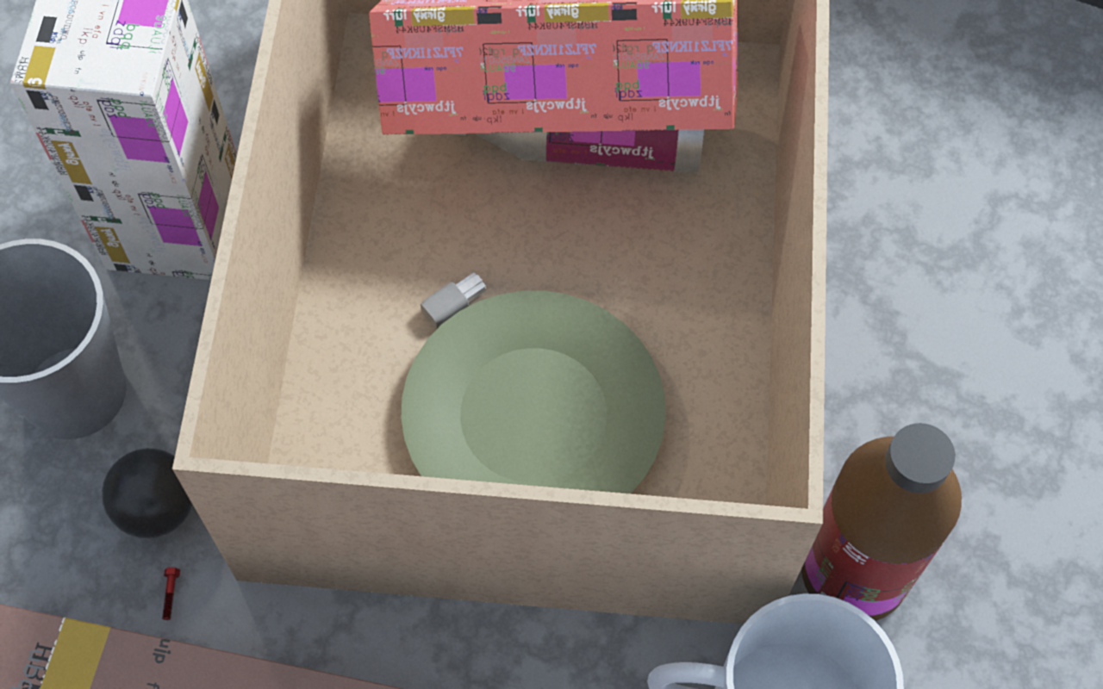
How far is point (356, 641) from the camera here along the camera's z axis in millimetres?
869

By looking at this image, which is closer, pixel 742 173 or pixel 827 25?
pixel 827 25

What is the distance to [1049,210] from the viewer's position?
99.2 centimetres

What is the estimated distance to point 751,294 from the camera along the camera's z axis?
0.96 m

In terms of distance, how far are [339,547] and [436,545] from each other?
0.175 ft

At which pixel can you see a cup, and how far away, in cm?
(48, 332), 92.4 cm

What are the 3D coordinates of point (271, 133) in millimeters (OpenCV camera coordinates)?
(-151, -114, 851)

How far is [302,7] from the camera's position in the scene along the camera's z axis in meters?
0.90

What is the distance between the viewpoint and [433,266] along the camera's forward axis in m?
0.97

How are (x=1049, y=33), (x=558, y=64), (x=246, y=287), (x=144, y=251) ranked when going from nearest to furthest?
(x=246, y=287) → (x=558, y=64) → (x=144, y=251) → (x=1049, y=33)

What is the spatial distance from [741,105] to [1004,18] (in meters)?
0.19

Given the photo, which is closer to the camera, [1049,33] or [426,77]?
[426,77]

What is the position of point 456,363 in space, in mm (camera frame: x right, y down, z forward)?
(-56, 11, 929)

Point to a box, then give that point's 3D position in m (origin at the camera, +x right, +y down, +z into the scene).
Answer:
[554,65], at (0.002, -0.155, 0.879)

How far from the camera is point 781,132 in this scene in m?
0.99

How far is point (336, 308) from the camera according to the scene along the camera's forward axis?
37.64 inches

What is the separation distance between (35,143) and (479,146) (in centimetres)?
28.4

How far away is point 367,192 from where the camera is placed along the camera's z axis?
992 millimetres

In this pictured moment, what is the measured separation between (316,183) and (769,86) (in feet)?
0.98
